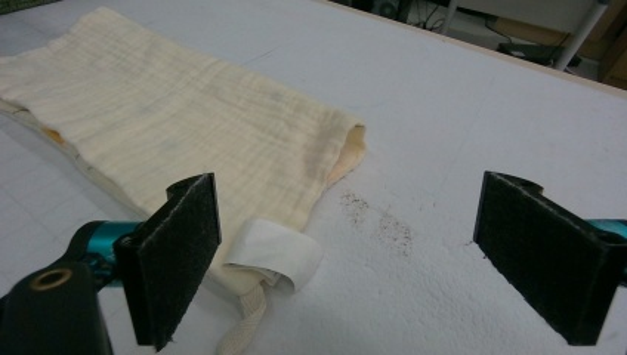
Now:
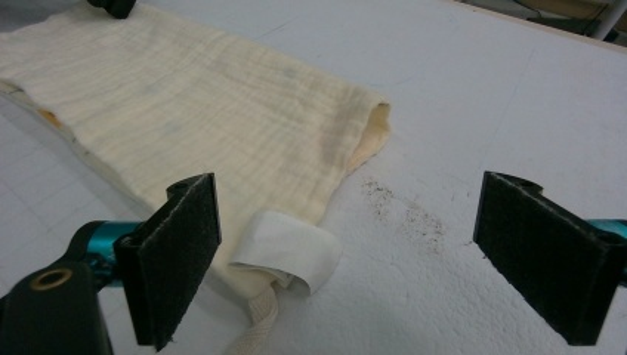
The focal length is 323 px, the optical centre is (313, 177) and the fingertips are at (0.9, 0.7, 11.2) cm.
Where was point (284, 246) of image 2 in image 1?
[272, 248]
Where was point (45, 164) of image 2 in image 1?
[49, 179]
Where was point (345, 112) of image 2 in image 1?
[325, 132]
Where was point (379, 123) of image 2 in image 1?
[356, 142]
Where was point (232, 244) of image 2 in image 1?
[225, 248]
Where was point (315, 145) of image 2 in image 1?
[299, 161]
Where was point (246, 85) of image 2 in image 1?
[236, 107]
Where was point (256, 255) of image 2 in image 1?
[248, 256]
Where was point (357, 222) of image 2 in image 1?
[336, 229]
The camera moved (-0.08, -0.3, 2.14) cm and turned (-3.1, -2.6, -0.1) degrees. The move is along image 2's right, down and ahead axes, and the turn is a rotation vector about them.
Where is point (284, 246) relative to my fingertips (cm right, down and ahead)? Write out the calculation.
In image 1: (272, 248)
Lens distortion: small
Corrected for the turn = (272, 248) rotated by (3.1, 2.6, 0.1) degrees = (287, 230)
Parallax in y = 230 − 246 = -16 px
Pixels from centre = 230 − 177 = 53 px
Depth = (focal length × move down − pixels from centre × move ahead) / parallax = (323 × (-0.3) − 53 × 2.14) / (-16) = (-96.9 − 113.42) / (-16) = -210.32 / (-16) = 13.1 cm
Right of the camera = (x − centre x) × depth / focal length = (284 − 313) × 13.1 / 323 = -1.2 cm
Down from the camera = (y − centre y) × depth / focal length = (246 − 177) × 13.1 / 323 = 2.8 cm
Offset = (right, down, depth) − fingertips = (-1.2, 2.8, 13.1) − (0.9, 0.7, 11.2) = (-2.1, 2.1, 1.9) cm
Between the fingers? no
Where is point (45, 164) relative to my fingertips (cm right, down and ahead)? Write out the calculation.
In image 1: (49, 179)
Lens distortion: small
Corrected for the turn = (49, 179) rotated by (3.1, 2.6, 0.1) degrees = (72, 161)
Parallax in x = 72 − 45 = 27 px
Pixels from centre = 72 − 313 = -241 px
Depth = (focal length × move right − pixels from centre × move ahead) / parallax = (323 × (-0.08) − (-241) × 2.14) / 27 = (-25.84 − (-515.74)) / 27 = 489.9 / 27 = 18.1 cm
Right of the camera ≈ -15.2 cm
Down from the camera ≈ -0.7 cm
Offset = (right, down, depth) − fingertips = (-15.2, -0.7, 18.1) − (0.9, 0.7, 11.2) = (-16.1, -1.4, 6.9) cm
Between the fingers? no
